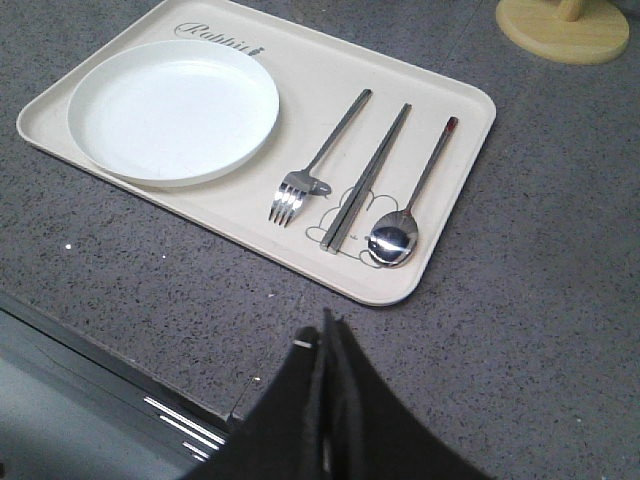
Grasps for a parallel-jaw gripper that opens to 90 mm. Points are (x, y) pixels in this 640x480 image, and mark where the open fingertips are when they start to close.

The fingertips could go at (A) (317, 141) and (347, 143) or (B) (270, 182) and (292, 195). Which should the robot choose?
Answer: A

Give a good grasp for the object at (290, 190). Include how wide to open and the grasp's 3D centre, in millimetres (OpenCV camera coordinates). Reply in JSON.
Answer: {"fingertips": [[314, 142], [341, 155]], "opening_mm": 28, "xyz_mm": [10, -72, 444]}

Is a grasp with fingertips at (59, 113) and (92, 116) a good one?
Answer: Yes

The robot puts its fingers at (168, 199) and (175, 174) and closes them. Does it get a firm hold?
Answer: Yes

